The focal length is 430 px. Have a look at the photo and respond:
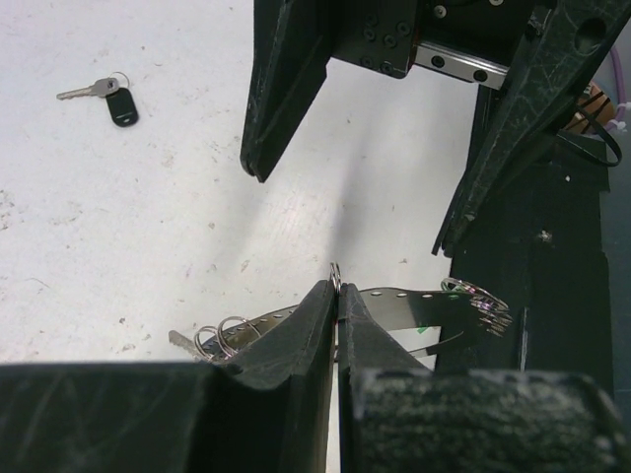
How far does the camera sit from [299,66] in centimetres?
16.8

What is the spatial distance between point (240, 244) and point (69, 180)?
0.499ft

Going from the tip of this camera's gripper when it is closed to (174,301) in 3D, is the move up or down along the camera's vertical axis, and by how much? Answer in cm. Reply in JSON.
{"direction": "down", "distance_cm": 2.8}

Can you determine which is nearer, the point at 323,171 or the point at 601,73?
the point at 323,171

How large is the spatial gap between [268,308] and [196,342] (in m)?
0.05

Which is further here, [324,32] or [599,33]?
[324,32]

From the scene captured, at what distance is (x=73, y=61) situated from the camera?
1.409 ft

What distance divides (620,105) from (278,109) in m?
0.44

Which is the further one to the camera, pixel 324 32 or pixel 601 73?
pixel 601 73

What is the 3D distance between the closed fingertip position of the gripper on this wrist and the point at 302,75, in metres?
0.09

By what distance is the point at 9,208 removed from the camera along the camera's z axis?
35.1cm

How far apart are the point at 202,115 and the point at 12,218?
171 millimetres

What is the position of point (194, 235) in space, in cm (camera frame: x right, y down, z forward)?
(-9.4, -0.1, 34.5)

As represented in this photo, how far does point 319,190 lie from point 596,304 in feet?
0.81

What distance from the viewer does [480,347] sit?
1.013 ft

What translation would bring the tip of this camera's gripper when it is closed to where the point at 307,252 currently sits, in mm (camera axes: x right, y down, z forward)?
(-14, -6, 191)

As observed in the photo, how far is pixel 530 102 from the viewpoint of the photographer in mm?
127

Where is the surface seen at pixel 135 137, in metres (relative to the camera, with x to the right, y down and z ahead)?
(-0.157, -0.087, 0.389)

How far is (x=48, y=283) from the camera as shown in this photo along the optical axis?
1.058 feet

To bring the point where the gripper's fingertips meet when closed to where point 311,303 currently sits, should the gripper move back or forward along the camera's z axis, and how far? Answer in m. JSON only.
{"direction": "back", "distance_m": 0.031}

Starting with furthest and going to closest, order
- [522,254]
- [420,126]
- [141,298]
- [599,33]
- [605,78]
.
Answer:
[605,78] > [420,126] > [522,254] > [141,298] > [599,33]

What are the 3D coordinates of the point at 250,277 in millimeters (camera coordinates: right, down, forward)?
(-48, 31, 329)

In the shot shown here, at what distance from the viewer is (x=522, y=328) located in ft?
1.03

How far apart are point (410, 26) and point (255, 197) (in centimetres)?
21.8

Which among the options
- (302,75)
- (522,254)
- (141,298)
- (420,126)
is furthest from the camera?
(420,126)

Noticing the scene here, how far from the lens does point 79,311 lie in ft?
1.03

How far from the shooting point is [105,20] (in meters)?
0.46
